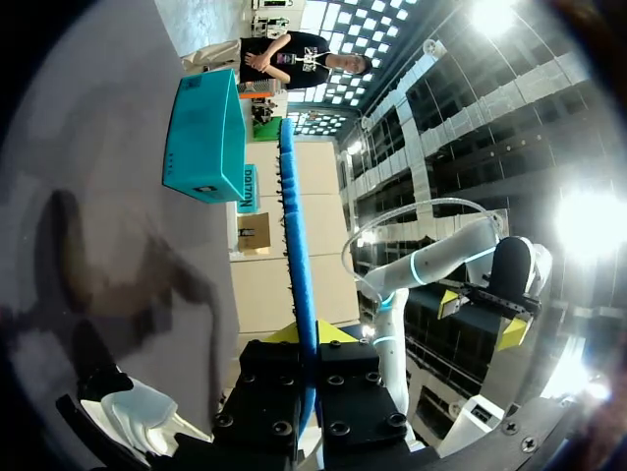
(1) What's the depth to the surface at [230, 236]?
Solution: 1.51 meters
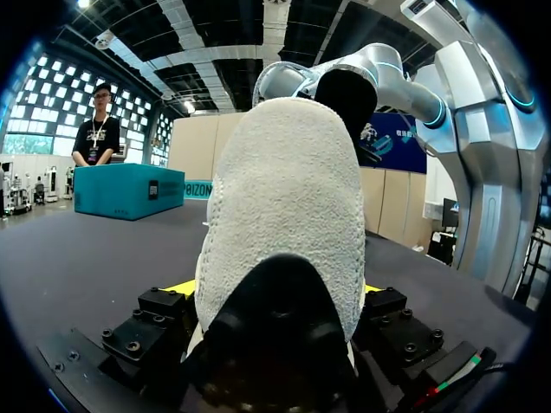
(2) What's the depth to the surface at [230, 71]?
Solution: 4.99 meters
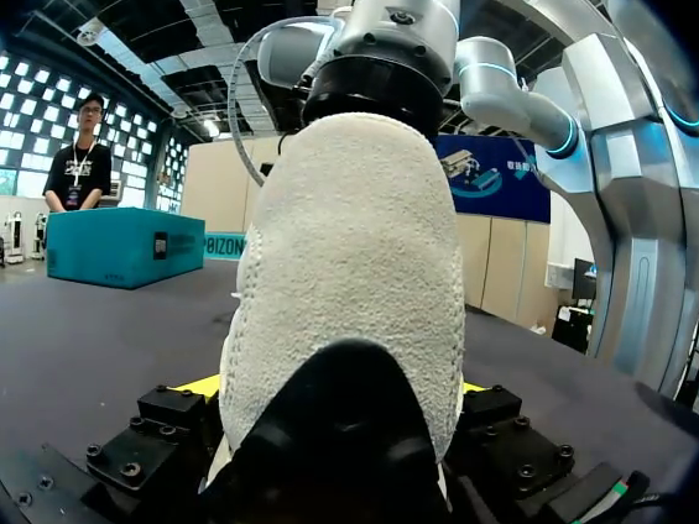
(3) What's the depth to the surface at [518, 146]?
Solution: 1.54 meters
